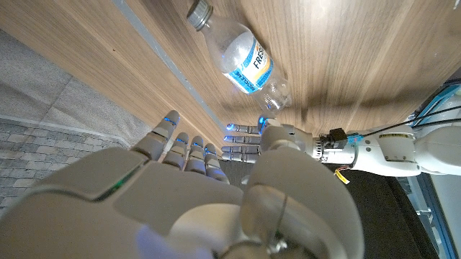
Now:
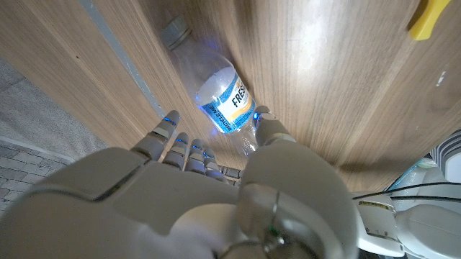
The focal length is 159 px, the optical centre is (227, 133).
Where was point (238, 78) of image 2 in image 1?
[256, 42]
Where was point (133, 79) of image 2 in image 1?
[162, 60]
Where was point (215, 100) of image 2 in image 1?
[240, 66]
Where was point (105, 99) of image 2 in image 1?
[139, 83]
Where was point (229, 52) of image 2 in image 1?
[245, 18]
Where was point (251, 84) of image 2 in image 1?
[267, 44]
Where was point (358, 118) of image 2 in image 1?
[373, 56]
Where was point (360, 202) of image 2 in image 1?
[380, 136]
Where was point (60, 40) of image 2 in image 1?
[98, 38]
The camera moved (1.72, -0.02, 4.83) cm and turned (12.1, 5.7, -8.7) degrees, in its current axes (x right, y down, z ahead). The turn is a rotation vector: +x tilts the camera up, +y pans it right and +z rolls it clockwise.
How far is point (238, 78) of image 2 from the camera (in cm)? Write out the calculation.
Match in image 1: (256, 42)
Lens distortion: small, but non-square pixels can throw off triangulation
Depth by eye ≈ 19.3 cm
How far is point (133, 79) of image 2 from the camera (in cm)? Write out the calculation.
Match in image 1: (162, 60)
Lens distortion: small, but non-square pixels can throw off triangulation
Depth by eye ≈ 26.9 cm
